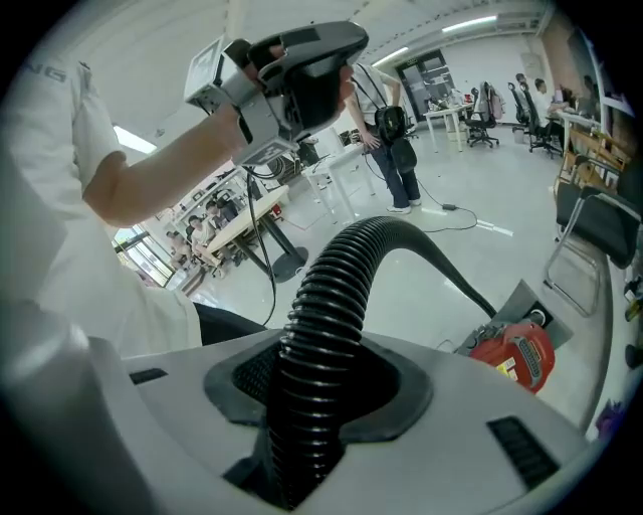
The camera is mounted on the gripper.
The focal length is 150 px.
Between the surface at x=419, y=313 and the surface at x=433, y=184, the distance is 168 cm.
Between the surface at x=296, y=225 and the surface at x=213, y=180, the distance is 241 cm.
Between the surface at x=229, y=243 and the surface at x=417, y=205, the distance is 304 cm.
The surface at x=229, y=243 lies at roughly 267 cm from the camera.
The camera is separated from the surface at x=417, y=205 by 142 cm.
Seen from the camera, the surface at x=419, y=313 lies at a depth of 75 cm.
Checking the surface at x=433, y=184 against the surface at x=296, y=225, the one with less depth is the surface at x=433, y=184.
In terms of distance to the camera, between the surface at x=226, y=293 and the surface at x=213, y=180 the larger belongs to the surface at x=213, y=180.
